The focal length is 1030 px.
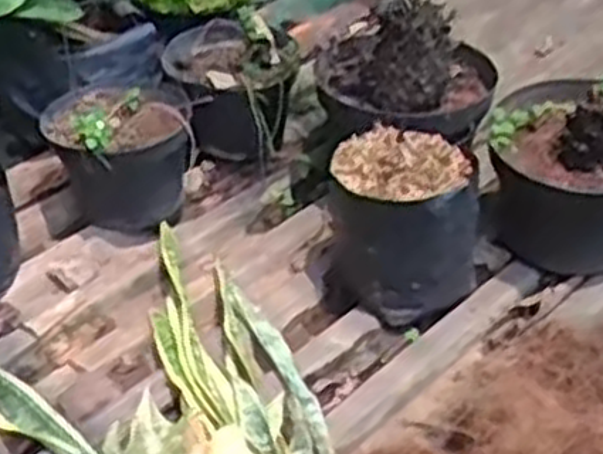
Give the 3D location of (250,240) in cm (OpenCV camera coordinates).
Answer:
(-5.7, 1.6, 116.9)

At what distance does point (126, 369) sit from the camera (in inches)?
41.07

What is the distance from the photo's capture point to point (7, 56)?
4.153 feet

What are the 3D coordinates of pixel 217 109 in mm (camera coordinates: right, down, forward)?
(-103, -143, 1291)

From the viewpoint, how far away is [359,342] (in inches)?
42.13

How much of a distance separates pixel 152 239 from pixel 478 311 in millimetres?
384

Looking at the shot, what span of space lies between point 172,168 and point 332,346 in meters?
0.295

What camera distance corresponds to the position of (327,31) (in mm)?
1561

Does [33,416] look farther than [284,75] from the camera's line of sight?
No

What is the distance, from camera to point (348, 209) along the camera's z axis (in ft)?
3.493

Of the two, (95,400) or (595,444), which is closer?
(595,444)

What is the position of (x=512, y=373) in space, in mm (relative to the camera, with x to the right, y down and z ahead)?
(178, 123, 859)

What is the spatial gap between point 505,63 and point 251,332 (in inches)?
28.14

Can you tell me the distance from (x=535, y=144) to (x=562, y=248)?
0.119 m

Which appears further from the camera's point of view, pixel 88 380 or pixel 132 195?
pixel 132 195

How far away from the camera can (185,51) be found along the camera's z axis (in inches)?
53.19

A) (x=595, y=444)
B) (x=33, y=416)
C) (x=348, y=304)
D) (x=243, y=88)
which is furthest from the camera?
(x=243, y=88)

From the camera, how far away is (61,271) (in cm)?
115.3

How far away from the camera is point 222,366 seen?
1029mm

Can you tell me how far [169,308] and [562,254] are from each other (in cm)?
43.4

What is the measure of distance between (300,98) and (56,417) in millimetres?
606

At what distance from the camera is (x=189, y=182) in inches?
51.23

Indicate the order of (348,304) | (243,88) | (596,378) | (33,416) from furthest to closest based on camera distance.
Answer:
(243,88) → (348,304) → (33,416) → (596,378)
